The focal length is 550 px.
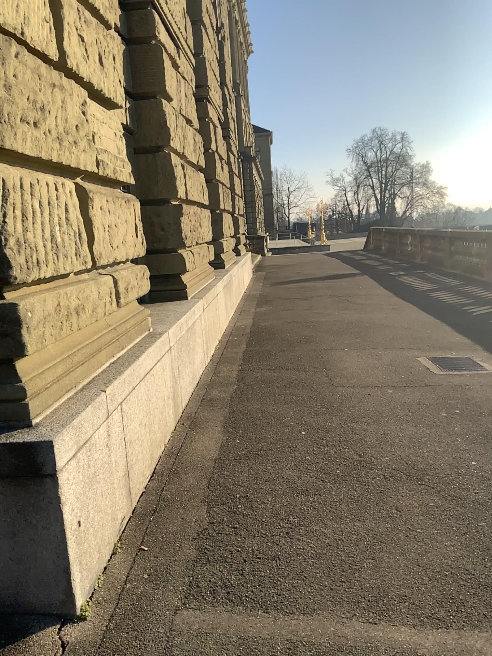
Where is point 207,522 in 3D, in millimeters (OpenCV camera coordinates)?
(-188, 1016, 2746)

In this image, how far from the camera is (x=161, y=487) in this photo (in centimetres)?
313

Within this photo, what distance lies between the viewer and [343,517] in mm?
2736

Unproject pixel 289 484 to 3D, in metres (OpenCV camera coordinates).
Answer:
(0.26, 0.93, 3.12)

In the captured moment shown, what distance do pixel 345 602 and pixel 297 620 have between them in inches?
8.7

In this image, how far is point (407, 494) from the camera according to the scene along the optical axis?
9.63 feet

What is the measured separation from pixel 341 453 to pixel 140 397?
1334mm

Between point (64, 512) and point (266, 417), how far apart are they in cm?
232

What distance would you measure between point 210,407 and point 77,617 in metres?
2.51

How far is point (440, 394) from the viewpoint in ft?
14.9

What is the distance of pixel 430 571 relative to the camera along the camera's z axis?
7.56 ft

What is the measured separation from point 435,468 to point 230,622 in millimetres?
1682

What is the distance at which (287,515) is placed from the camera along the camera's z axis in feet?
9.15

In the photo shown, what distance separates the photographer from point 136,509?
292cm

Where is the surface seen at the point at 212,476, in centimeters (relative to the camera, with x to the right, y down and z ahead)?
(-19, 93, 326)

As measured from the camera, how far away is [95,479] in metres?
2.33

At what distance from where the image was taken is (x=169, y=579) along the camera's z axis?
7.59 feet
